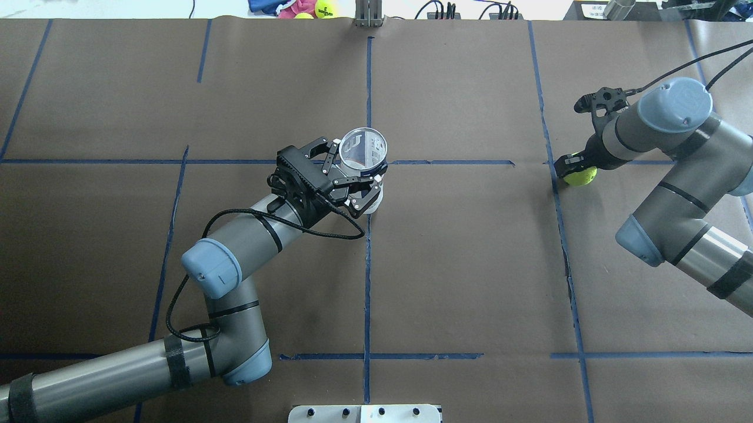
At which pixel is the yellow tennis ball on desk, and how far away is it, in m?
(323, 9), 1.124 m
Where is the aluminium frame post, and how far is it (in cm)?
(368, 13), 99.1 cm
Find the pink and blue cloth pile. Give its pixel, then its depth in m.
(280, 9), 1.155 m
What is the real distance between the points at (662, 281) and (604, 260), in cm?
11.5
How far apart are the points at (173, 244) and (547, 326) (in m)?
0.749
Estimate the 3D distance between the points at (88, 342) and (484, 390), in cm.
72.9
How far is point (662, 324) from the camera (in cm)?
78.6
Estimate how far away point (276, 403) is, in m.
0.728
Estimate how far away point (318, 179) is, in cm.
53.0
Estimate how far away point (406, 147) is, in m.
0.909
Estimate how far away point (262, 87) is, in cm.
96.7
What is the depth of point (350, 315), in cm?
78.4
